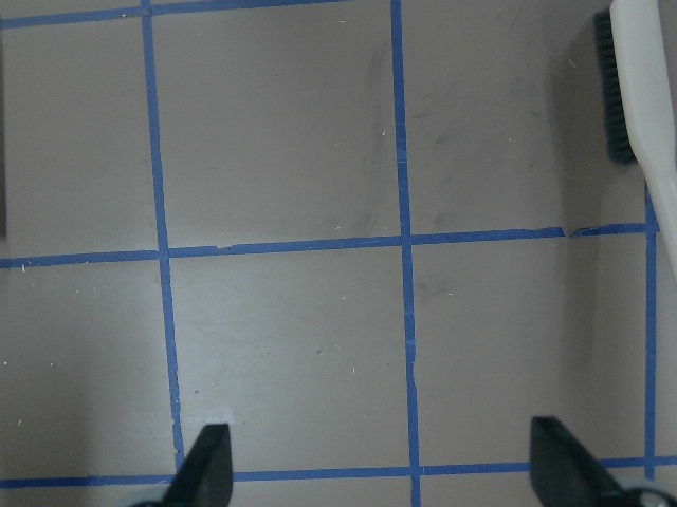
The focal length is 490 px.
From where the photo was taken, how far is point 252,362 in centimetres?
50.2

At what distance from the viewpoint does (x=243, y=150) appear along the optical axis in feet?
1.584

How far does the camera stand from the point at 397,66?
471 millimetres

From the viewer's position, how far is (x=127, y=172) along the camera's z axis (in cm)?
48.9

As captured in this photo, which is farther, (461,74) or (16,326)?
(16,326)

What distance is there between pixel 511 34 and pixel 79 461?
615 millimetres

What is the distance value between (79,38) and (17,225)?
198 millimetres

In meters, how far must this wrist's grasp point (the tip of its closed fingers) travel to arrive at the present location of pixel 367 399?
0.353

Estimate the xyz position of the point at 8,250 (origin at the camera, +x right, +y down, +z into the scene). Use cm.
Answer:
(-33.9, -0.4, 50.1)

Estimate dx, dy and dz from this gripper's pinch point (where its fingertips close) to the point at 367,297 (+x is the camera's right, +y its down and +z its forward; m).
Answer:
(0.016, -0.015, 0.332)

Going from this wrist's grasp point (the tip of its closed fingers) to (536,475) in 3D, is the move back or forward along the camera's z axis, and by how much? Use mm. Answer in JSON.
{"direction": "back", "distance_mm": 18}

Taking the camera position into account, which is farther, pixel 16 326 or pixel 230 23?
pixel 16 326

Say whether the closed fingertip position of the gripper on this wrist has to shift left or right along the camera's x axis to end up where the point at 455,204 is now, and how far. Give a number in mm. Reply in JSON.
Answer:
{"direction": "right", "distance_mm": 101}

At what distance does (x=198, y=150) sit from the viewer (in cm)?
48.4

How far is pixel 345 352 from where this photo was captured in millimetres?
498

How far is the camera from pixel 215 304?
498mm

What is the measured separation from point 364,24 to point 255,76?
11.6cm

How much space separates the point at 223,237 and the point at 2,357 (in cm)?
26.9

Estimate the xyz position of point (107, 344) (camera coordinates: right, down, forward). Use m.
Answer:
(-0.240, 0.093, 0.506)

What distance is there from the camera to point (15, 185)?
1.623 ft

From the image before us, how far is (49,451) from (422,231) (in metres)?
0.455

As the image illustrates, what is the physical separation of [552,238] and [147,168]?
0.405 meters

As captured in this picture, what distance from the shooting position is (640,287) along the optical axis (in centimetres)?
48.1

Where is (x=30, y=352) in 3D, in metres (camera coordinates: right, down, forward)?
(-0.323, 0.101, 0.510)
